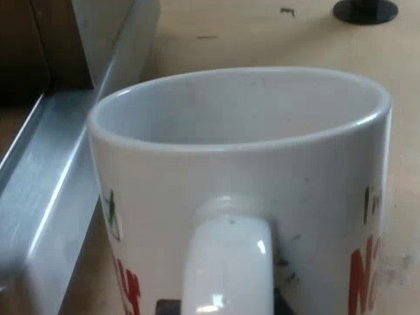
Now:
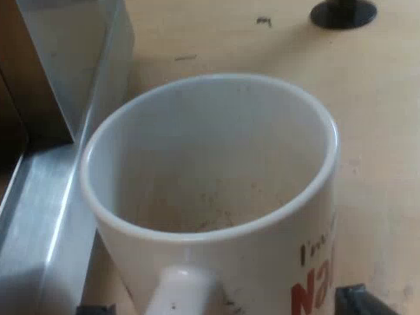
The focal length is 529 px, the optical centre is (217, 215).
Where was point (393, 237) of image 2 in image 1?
[397, 211]
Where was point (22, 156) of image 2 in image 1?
[42, 95]
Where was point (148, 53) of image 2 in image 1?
[172, 31]
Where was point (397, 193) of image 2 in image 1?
[404, 172]
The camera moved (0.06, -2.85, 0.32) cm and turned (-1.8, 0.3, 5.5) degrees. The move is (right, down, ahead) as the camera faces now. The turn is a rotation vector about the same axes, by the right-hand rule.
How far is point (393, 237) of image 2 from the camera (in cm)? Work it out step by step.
Same point in image 1: (397, 211)
Lens distortion: small
Corrected for the turn = (397, 211) rotated by (1.8, -0.3, -5.5) degrees = (392, 177)
Parallax in y = 177 - 237 = -60 px
Pixels from centre = 177 - 215 = -38 px
Depth = (focal length * move down - pixels from centre * move ahead) / parallax = (529 * (-2.85) - (-38) * 0.32) / (-60) = (-1507.65 - (-12.16)) / (-60) = -1495.49 / (-60) = 24.9 cm
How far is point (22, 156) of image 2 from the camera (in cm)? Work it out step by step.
Same point in image 1: (42, 95)
Lens distortion: small
Corrected for the turn = (42, 95) rotated by (1.8, -0.3, -5.5) degrees = (26, 95)
Parallax in y = 95 - 156 = -61 px
Pixels from centre = 95 - 215 = -120 px
Depth = (focal length * move down - pixels from centre * move ahead) / parallax = (529 * (-2.85) - (-120) * 0.32) / (-61) = (-1507.65 - (-38.4)) / (-61) = -1469.25 / (-61) = 24.1 cm
